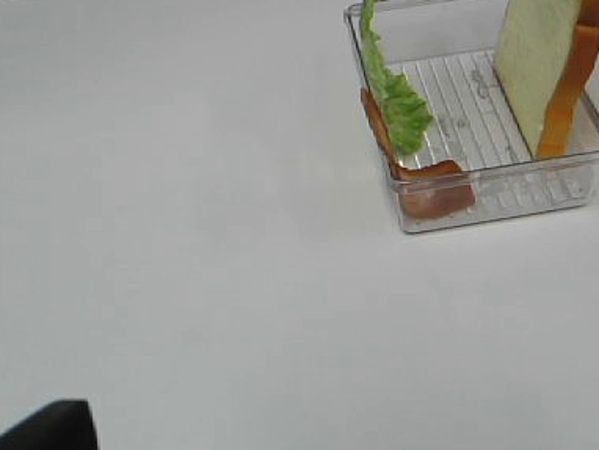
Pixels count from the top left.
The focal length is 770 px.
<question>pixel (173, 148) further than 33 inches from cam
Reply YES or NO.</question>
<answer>NO.</answer>
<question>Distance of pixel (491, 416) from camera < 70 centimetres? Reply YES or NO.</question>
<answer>YES.</answer>
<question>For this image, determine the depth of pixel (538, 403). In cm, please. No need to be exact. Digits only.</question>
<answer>39</answer>
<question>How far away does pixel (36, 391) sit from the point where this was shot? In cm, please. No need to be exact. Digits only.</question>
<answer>43</answer>
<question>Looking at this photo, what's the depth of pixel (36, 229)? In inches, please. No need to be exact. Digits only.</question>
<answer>20</answer>
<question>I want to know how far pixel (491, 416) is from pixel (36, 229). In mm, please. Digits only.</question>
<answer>307</answer>
